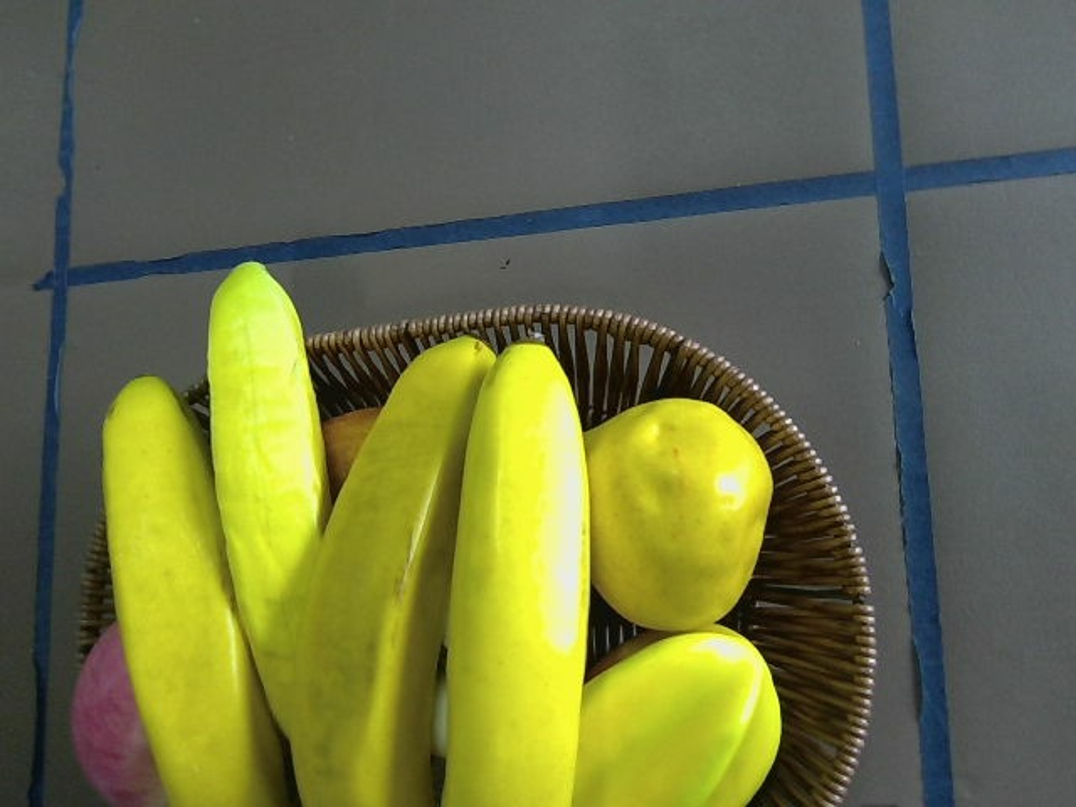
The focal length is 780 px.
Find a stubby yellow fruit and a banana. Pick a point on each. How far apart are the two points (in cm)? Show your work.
Stubby yellow fruit: pixel (681, 483), depth ≈ 23.7 cm
Banana: pixel (214, 740), depth ≈ 24.0 cm
Difference across the image ≈ 16.5 cm
Depth difference = 24.0 - 23.7 = 0.3 cm
Straight-line distance = √(difference across the image² + depth difference²) = √(16.5² + 0.3²) = 16.5 cm
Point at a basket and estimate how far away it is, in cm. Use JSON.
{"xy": [804, 612], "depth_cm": 27.7}
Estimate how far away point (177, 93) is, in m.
0.399
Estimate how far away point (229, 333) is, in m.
0.281
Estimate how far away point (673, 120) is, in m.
0.333
